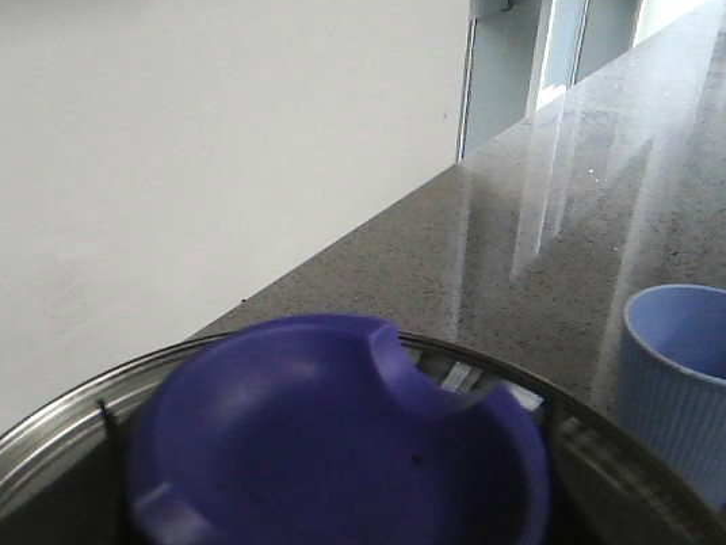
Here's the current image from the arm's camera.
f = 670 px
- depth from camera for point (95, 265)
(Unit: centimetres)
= 39.6
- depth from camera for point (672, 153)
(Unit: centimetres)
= 81.6
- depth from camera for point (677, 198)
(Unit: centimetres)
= 71.3
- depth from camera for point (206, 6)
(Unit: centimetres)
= 40.8
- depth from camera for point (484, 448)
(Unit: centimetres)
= 10.9
